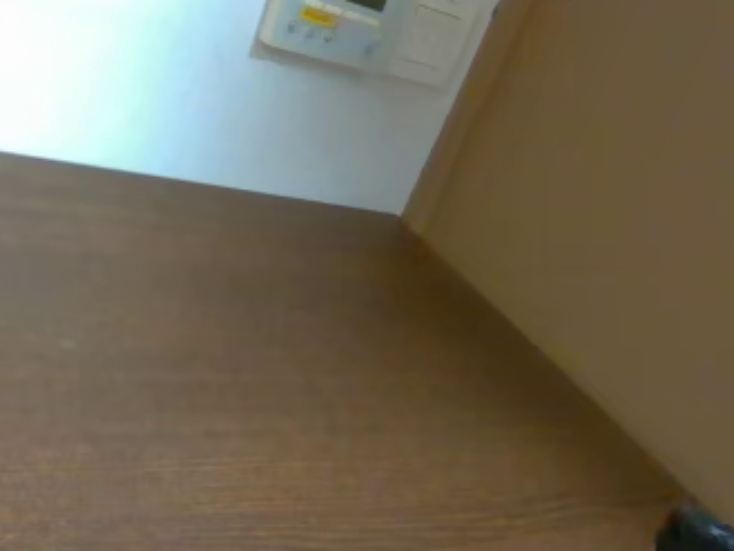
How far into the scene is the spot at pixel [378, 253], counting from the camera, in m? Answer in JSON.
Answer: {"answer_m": 0.710}
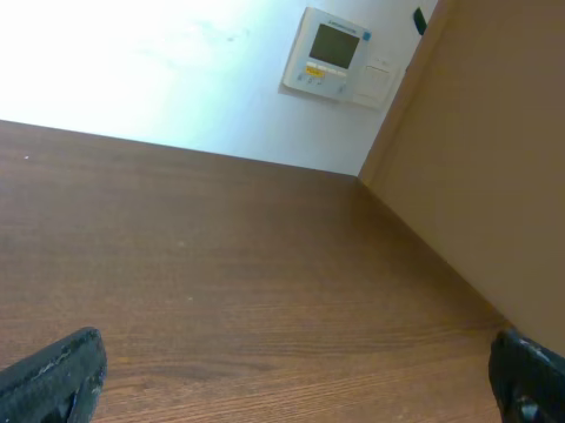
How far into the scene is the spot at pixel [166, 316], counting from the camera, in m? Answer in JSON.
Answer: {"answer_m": 0.323}
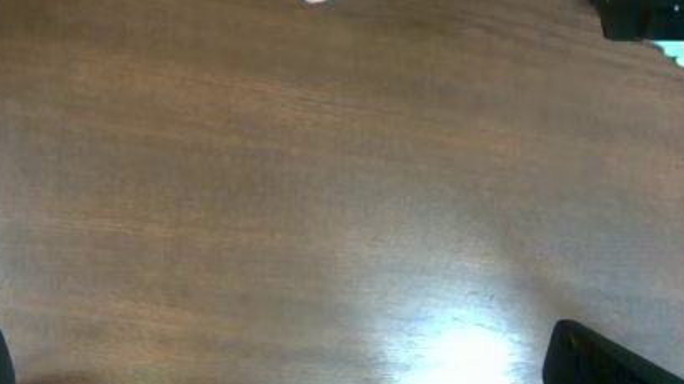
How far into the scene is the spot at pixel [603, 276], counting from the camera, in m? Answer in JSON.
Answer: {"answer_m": 0.470}
